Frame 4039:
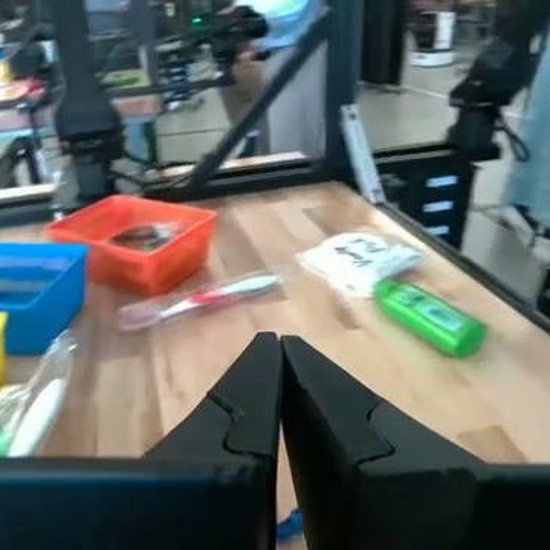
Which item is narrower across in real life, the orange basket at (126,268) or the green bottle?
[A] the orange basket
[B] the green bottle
B
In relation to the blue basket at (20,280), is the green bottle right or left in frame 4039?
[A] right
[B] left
A
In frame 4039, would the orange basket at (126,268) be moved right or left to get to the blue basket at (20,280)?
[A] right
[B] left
B
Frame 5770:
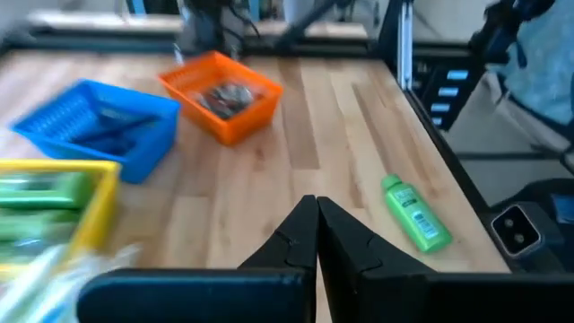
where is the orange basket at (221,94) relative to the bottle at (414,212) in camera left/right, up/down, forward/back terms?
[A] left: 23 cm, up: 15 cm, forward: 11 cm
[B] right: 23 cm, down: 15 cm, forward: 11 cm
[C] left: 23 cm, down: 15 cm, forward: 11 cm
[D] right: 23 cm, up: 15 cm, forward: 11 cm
A
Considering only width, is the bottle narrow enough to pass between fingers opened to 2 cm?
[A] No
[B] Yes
A
